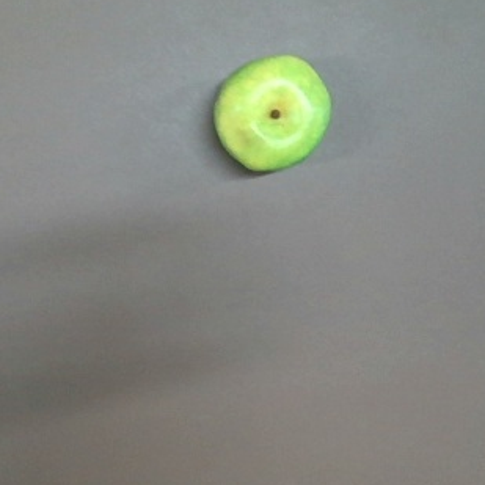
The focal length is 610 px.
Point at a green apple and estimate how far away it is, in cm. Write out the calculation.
Pixel: (272, 105)
Edges: (224, 145), (321, 80)
Size in pixels = √((321 - 224)² + (145 - 80)²) = 117 px
True size ≈ 7.8 cm
Distance = focal length × true size / size in pixels = 610 × 7.8 / 117 = 40.7 cm
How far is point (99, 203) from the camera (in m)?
0.479
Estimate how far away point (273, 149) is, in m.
0.418
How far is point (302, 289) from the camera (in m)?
0.507
